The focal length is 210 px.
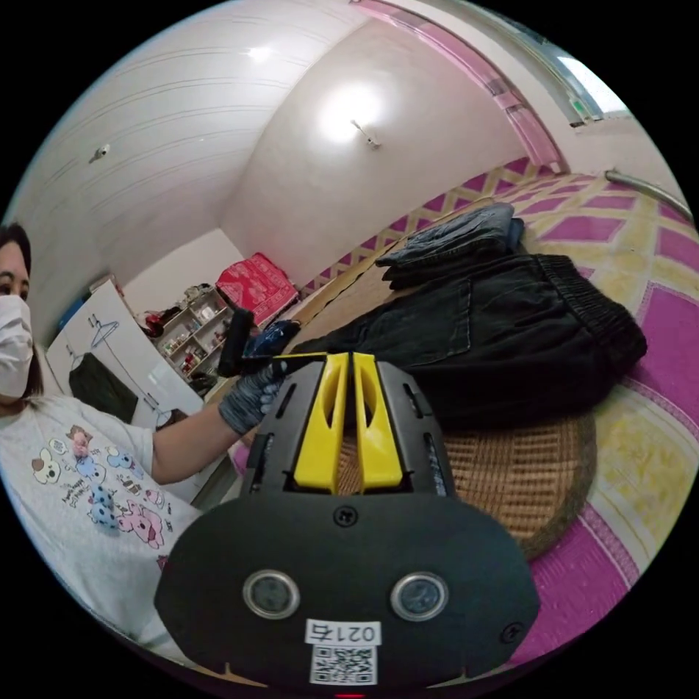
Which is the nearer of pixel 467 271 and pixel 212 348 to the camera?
pixel 467 271

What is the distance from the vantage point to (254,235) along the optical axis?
3.323 metres

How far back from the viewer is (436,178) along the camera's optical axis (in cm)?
153.1

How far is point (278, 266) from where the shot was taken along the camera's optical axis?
3.596 meters

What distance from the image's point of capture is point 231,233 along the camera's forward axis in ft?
11.688

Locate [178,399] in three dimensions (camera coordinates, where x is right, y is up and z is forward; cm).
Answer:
(-235.5, -66.2, 221.4)

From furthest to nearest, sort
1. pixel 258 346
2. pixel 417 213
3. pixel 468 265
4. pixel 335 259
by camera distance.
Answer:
pixel 335 259, pixel 417 213, pixel 258 346, pixel 468 265

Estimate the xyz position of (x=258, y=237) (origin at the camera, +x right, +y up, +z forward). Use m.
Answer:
(-1.687, 2.078, 3.322)

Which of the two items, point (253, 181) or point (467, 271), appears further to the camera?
point (253, 181)

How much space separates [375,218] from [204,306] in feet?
10.054

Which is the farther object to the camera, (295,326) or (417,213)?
(417,213)

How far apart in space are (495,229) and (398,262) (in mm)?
265

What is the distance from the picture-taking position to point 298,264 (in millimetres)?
3334

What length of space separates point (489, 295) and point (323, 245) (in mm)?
3021

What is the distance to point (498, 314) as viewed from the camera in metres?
0.227

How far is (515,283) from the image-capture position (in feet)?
0.774

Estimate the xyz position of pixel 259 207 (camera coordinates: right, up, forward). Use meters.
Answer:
(-1.519, 2.396, 2.834)

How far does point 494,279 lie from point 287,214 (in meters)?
3.354

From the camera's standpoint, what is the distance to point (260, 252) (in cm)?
356.8

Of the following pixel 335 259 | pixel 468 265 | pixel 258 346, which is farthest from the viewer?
pixel 335 259

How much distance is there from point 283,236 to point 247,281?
993mm

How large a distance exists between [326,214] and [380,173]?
94.9cm

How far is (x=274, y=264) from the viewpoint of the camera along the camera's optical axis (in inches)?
141.47
